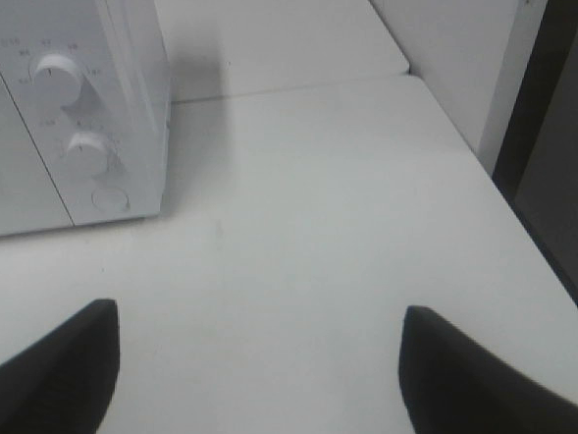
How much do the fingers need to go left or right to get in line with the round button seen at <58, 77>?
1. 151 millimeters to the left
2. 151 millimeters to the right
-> 1
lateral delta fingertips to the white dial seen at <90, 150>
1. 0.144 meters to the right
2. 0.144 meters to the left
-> 2
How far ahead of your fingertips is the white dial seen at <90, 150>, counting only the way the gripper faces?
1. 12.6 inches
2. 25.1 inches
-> 1
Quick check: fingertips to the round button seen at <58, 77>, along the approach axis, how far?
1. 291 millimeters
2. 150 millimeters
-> 1
